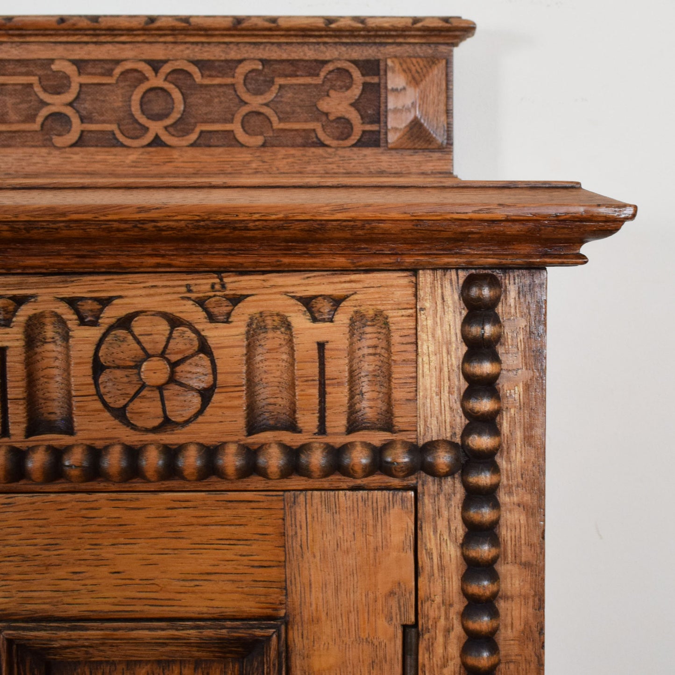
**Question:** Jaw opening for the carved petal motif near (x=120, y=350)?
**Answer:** Approx. 0.8 inches

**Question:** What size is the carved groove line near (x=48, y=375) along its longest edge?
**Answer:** Approx. 2.0 inches

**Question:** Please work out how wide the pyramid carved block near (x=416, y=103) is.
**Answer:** Approx. 1.2 inches

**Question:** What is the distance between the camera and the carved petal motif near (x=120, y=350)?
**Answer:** Approx. 15.9 inches

